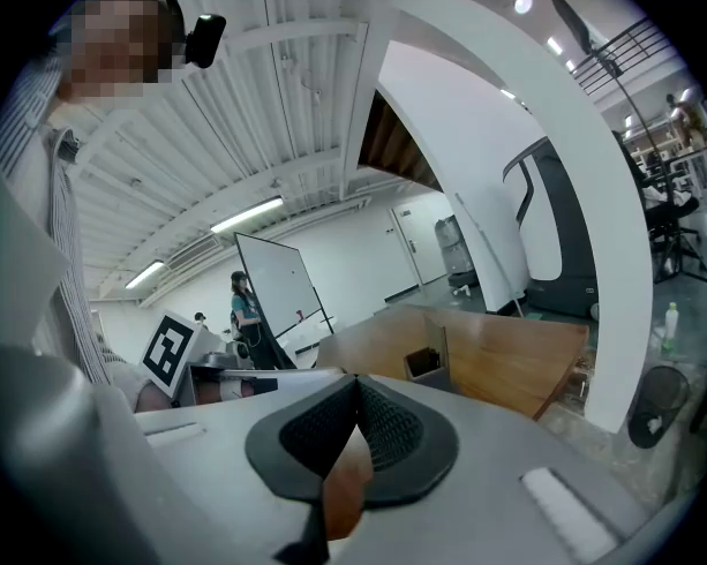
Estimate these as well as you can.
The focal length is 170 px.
What is the distance between the camera and pixel 392,346? Answer: 0.585m from the camera.
Say the depth of pixel 382,356. Answer: It's 0.540m away.
If I'm looking through this camera, how far away is pixel 392,318? Answer: Pixel 392,318 sits about 0.915m away.
Length of the straight line joining pixel 354,263 and pixel 382,356? Answer: Looks like 3.138m.
From this vantage point, how far off is pixel 331,242? Answer: 3.563m, roughly.
Pixel 374,217 — depth? Answer: I'd say 3.700m.
Check whether pixel 354,263 lies at a greater depth than pixel 445,140. Answer yes or no. Answer: Yes.
